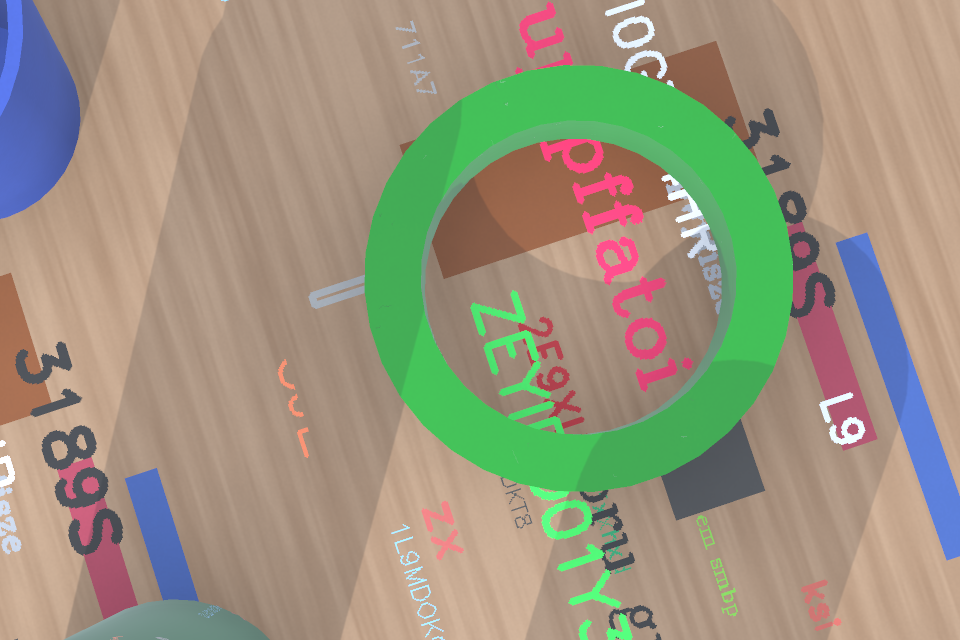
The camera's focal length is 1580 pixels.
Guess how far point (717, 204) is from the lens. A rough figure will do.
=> 38 centimeters
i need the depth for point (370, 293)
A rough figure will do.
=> 38 centimeters
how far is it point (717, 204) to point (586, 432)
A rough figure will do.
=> 7 centimeters
